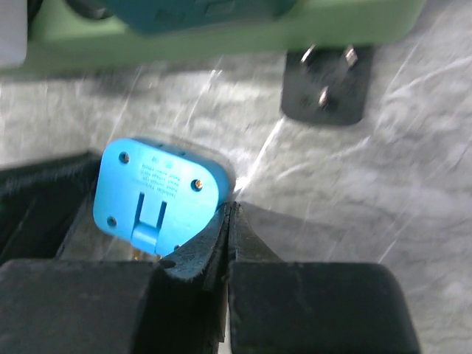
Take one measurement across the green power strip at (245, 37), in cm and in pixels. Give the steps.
Physical size ≈ 14.1 cm
Edge pixels: (30, 37), (400, 37)
Size in pixels = 400 - 30 = 370 px
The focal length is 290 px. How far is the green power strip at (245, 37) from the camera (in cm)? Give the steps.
Depth = focal length · physical size / size in pixels = 290 · 14.1 / 370 = 11.1 cm
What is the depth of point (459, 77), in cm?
11.8
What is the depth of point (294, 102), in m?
0.12
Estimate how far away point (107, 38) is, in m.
0.11
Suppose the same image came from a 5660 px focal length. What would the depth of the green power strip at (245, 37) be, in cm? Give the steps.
Depth = focal length · physical size / size in pixels = 5660 · 14.1 / 370 = 215.7 cm
